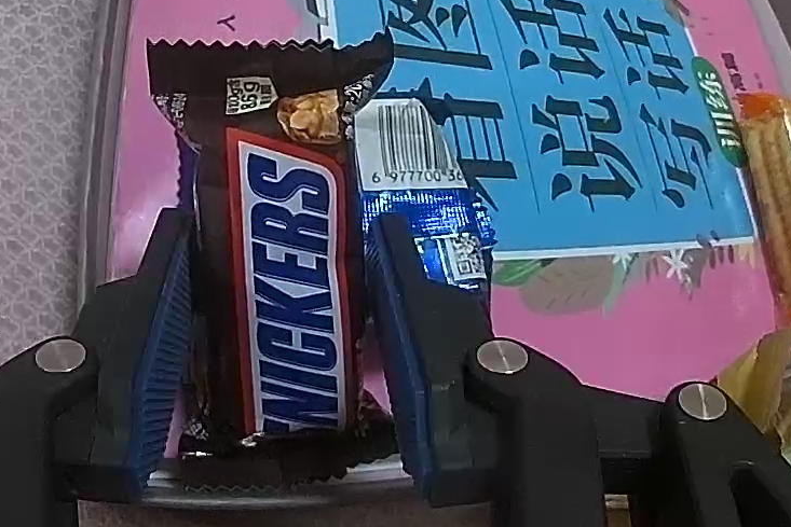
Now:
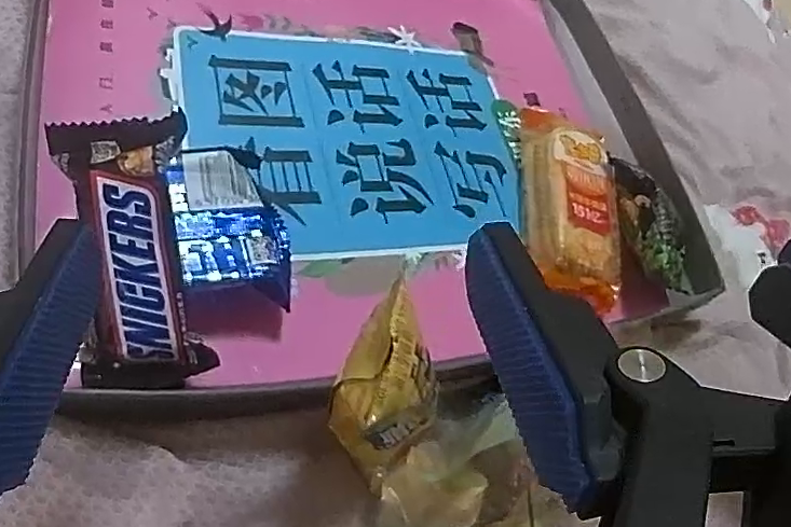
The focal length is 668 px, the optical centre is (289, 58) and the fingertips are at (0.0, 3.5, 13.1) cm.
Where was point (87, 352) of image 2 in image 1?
[195, 421]
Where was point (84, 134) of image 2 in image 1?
[205, 60]
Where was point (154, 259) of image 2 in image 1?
[327, 286]
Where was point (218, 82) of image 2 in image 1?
out of view
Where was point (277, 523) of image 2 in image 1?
out of view
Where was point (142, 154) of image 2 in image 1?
[322, 105]
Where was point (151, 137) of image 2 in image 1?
[336, 76]
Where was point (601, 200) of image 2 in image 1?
out of view
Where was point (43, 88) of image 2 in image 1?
out of view
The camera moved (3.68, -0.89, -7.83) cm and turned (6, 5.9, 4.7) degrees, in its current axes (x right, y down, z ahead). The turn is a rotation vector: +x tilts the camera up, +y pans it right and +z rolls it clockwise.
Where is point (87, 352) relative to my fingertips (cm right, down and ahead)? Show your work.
Same point in image 1: (195, 421)
Lens distortion: significant, but it mostly cancels in the depth
Corrected for the turn = (195, 421) rotated by (-6, -5.9, -4.7) degrees = (151, 536)
Shift in y = 536 - 352 = 184 px
Pixels from centre = 536 - 58 = 478 px
Depth = (focal length × move down - pixels from centre × move ahead) / shift = (668 × (-0.89) - 478 × (-7.83)) / 184 = (-594.52 - (-3742.74)) / 184 = 3148.22 / 184 = 17.1 cm
Right of the camera ≈ -5.8 cm
Down from the camera ≈ 8.4 cm
Offset = (right, down, depth) - fingertips = (-5.8, 8.4, 17.1) - (0.0, 3.5, 13.1) = (-5.8, 4.9, 4.0) cm
Between the fingers? no
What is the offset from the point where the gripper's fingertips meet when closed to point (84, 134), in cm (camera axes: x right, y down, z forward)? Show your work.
Same point in image 1: (205, 60)
Lens distortion: too large to triangulate
Estimated depth ≈ 18.4 cm
Right of the camera ≈ -5.9 cm
Down from the camera ≈ 2.2 cm
Offset = (right, down, depth) - fingertips = (-5.9, 2.2, 18.4) - (0.0, 3.5, 13.1) = (-5.9, -1.3, 5.3) cm
Between the fingers? no
